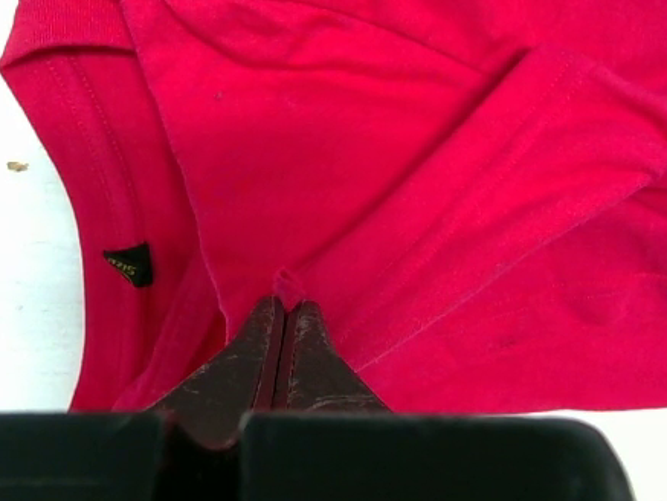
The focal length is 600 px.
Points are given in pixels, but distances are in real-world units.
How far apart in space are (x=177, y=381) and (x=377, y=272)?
0.085 m

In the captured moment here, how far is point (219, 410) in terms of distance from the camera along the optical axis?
0.262 ft

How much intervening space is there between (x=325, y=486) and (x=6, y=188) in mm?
215

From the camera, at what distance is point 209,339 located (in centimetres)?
22.2

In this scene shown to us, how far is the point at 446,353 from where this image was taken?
251 mm

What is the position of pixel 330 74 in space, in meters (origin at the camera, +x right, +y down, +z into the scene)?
(-0.001, -0.061, 0.207)

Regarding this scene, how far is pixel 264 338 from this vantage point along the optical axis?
113mm

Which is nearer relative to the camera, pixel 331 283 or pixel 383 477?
pixel 383 477

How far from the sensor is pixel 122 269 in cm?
21.8

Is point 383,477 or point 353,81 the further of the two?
point 353,81

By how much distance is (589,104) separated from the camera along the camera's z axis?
0.709ft

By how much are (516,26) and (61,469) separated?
21.6cm

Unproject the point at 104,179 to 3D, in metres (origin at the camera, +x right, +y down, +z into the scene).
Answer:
(-0.081, -0.025, 0.207)

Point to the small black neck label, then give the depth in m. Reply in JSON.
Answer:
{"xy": [128, 266], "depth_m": 0.217}

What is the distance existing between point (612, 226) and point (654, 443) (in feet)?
0.433

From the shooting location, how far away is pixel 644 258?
24.7 cm

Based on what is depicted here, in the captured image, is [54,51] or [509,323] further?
[509,323]

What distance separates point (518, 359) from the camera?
0.260m
